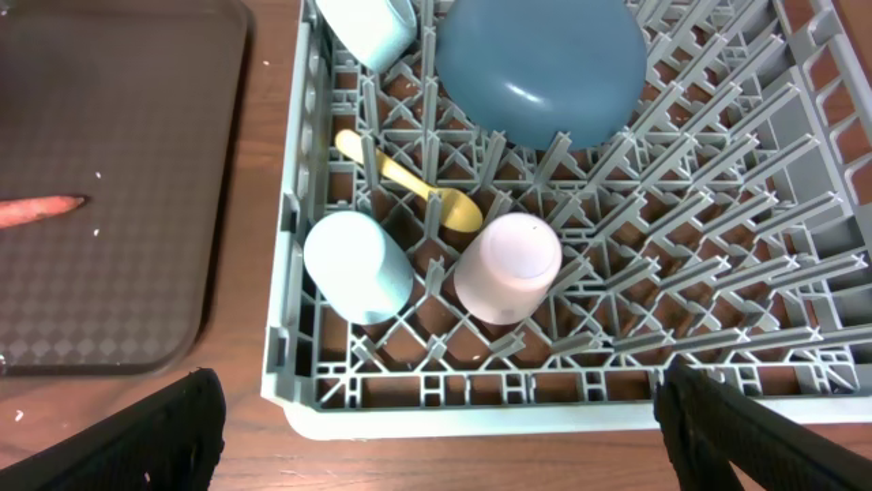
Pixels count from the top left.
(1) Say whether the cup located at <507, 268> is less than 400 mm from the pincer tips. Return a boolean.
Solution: true
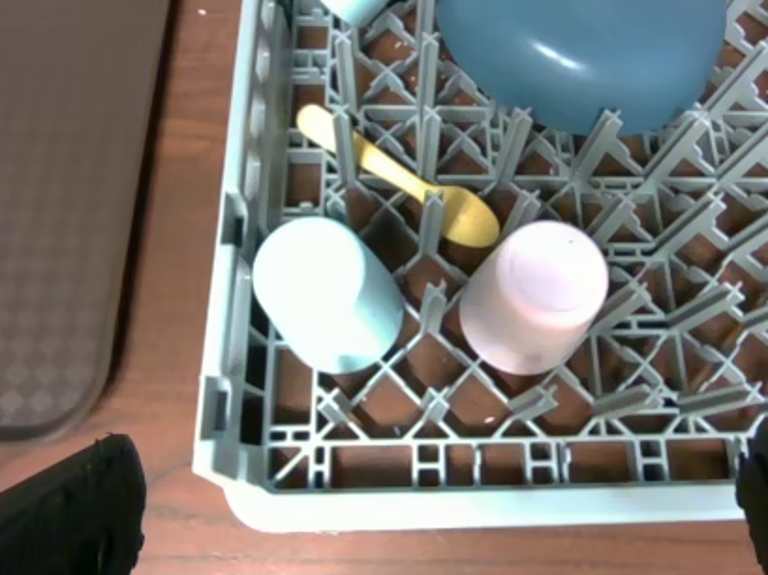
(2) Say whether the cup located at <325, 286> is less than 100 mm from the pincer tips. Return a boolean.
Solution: false
